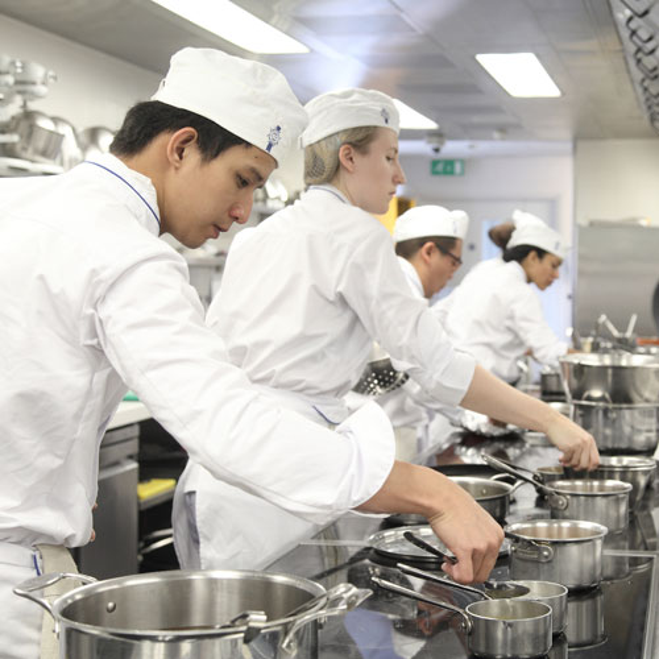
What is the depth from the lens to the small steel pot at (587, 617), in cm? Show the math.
Opposite edges: (584, 591), (586, 646)
Physical size across the line of sight ≈ 7.4 cm
Apparent size = sqrt((586 - 584)^2 + (646 - 591)^2) = 55 px
Focal length ≈ 1020 px
Depth = focal length * physical size / apparent size = 1020 * 7.4 / 55 = 137.2 cm
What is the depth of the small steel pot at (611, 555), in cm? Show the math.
Opposite edges: (615, 533), (615, 579)
Physical size across the line of sight ≈ 7.9 cm
Apparent size = 579 - 533 = 46 px
Depth = focal length * physical size / apparent size = 1020 * 7.9 / 46 = 175.2 cm
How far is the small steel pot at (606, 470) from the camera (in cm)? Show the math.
Opposite edges: (565, 469), (639, 505)
Physical size across the line of sight ≈ 16.8 cm
Apparent size = sqrt((639 - 565)^2 + (505 - 469)^2) = 82 px
Depth = focal length * physical size / apparent size = 1020 * 16.8 / 82 = 209.0 cm
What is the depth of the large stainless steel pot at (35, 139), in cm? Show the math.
Opposite edges: (0, 136), (63, 136)
Physical size across the line of sight ≈ 25.6 cm
Apparent size = 63 - 0 = 63 px
Depth = focal length * physical size / apparent size = 1020 * 25.6 / 63 = 414.5 cm
